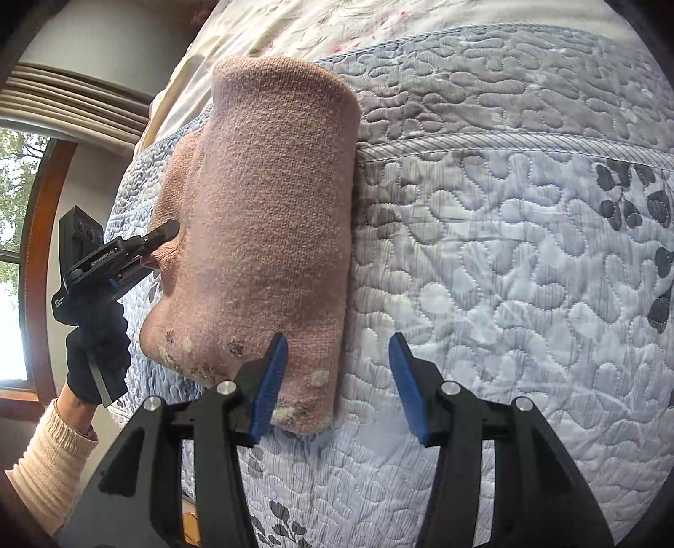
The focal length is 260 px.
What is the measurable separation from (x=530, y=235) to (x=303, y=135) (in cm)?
14.8

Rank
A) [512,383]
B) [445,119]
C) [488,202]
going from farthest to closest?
[445,119]
[488,202]
[512,383]

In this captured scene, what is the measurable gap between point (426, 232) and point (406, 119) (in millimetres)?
106

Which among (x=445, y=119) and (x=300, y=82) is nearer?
(x=300, y=82)

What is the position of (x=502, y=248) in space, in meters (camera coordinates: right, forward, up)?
(0.096, 0.128, 0.016)

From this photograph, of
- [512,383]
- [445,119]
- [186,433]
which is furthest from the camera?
[445,119]

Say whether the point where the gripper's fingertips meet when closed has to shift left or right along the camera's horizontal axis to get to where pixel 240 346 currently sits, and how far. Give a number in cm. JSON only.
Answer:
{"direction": "left", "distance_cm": 6.4}

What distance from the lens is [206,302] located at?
0.161 meters

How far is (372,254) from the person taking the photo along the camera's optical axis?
175 millimetres

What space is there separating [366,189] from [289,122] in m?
0.077

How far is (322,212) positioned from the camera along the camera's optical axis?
0.152 meters

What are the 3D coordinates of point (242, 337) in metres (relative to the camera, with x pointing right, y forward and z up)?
(-0.061, 0.153, -0.039)

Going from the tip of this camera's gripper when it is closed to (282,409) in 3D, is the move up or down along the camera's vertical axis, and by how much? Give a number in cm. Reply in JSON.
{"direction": "down", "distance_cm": 5.2}

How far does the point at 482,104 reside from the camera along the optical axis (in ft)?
0.471

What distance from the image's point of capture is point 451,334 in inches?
5.42

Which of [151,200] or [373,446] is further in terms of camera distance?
[151,200]

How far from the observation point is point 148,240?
0.209m

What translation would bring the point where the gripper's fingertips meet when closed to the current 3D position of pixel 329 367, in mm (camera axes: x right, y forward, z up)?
(-7, 31, -22)

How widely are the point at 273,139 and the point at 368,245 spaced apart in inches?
3.77

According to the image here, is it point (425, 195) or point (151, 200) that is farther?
point (151, 200)

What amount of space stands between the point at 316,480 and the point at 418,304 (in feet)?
0.544

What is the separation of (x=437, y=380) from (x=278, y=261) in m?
0.105

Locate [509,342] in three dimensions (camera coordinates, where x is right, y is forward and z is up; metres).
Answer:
(0.096, 0.118, -0.037)

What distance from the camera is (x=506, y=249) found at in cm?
12.7

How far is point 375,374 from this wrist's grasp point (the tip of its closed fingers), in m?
0.045

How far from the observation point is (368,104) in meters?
0.202

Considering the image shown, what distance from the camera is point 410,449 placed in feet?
0.438
